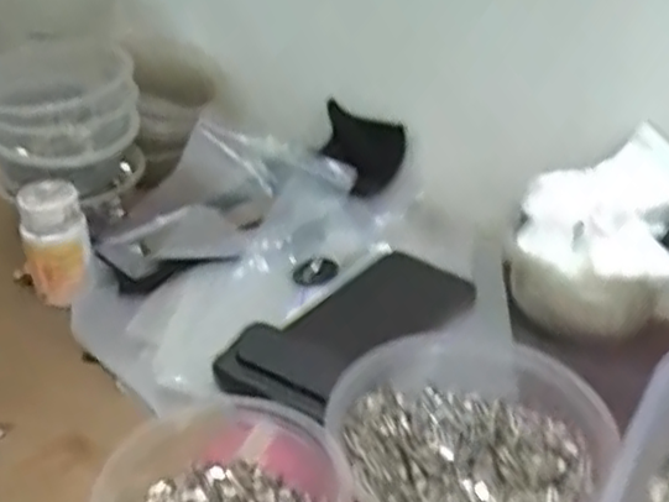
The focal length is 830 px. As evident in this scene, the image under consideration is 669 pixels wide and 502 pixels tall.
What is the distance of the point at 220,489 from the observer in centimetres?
40.7

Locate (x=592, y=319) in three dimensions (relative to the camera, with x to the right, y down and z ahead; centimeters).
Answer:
(16.0, 4.3, 52.1)

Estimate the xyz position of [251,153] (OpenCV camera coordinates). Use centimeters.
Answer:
(-6.9, -8.0, 68.4)

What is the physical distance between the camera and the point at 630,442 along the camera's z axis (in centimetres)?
37.9

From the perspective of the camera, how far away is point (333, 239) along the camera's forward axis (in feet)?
2.05

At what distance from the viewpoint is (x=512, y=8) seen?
2.455 feet

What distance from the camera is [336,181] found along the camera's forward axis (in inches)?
27.15

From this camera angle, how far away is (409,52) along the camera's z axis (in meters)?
0.71

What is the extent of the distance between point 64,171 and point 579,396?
37.5 centimetres

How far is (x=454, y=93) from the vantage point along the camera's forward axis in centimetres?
76.0

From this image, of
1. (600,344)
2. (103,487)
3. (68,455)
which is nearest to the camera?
(103,487)

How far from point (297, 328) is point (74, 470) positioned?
0.16 m

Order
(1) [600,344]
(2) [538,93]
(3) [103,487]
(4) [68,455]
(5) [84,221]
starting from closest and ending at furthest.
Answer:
(3) [103,487], (4) [68,455], (1) [600,344], (5) [84,221], (2) [538,93]

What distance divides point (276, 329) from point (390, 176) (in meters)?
0.20

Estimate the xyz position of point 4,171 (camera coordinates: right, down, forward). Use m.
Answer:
(-0.230, -0.056, 0.568)

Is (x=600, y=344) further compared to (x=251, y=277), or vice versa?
(x=251, y=277)

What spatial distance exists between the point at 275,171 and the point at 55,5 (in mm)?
214

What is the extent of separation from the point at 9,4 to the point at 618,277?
0.44m

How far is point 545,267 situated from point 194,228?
25.9 centimetres

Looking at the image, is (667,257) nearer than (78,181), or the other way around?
(667,257)

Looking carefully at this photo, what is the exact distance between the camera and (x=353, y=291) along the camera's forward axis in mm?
577

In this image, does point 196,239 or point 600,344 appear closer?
point 600,344

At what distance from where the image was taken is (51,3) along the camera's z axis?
0.63m
